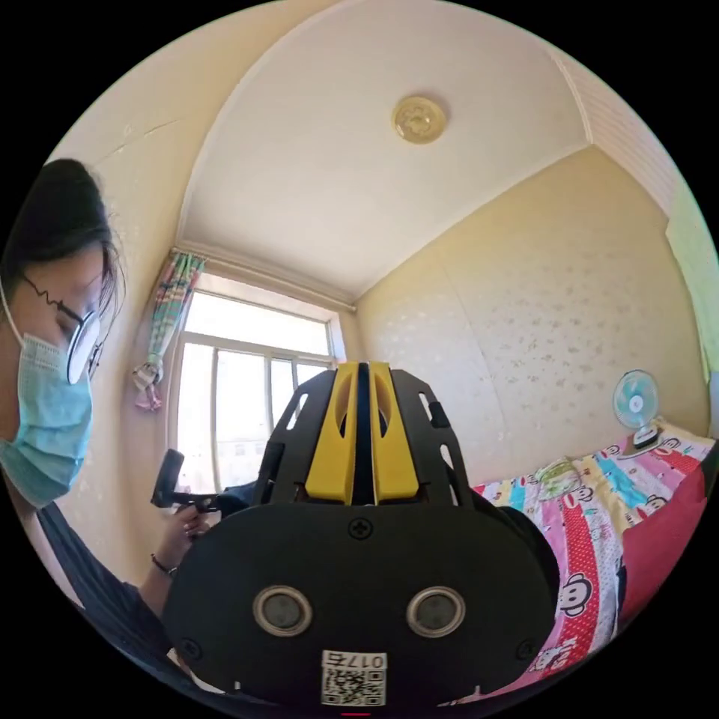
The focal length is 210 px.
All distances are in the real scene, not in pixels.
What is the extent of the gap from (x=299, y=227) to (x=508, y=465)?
3.148 metres

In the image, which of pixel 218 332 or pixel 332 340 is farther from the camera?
pixel 332 340

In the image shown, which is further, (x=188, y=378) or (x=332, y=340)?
(x=332, y=340)

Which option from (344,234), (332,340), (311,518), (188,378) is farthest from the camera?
(332,340)

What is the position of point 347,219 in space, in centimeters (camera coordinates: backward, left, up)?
(-196.4, 13.7, 160.2)

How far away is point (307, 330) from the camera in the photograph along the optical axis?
109.80 inches

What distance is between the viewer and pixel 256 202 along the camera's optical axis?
1.565 metres

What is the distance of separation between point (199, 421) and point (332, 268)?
7.669ft

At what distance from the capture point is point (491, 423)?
5.480ft

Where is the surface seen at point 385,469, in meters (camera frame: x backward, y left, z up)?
(-0.065, -0.009, -0.034)

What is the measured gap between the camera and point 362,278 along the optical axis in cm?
287.3

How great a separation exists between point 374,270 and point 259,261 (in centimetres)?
153.4

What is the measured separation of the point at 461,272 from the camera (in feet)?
6.590

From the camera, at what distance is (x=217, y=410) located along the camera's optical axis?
5.419 feet

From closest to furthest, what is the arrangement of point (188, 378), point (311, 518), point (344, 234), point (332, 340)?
point (311, 518) < point (188, 378) < point (344, 234) < point (332, 340)

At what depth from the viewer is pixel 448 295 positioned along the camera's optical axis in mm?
2122

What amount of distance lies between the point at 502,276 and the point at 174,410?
3256mm

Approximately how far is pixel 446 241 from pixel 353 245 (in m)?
1.143

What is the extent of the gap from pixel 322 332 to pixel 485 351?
211.8 cm

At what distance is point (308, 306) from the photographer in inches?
105.86

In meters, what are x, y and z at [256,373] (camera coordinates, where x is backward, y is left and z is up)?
(-2.065, 1.088, -0.071)

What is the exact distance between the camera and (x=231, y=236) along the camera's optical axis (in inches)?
71.68

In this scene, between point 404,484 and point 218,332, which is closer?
point 404,484
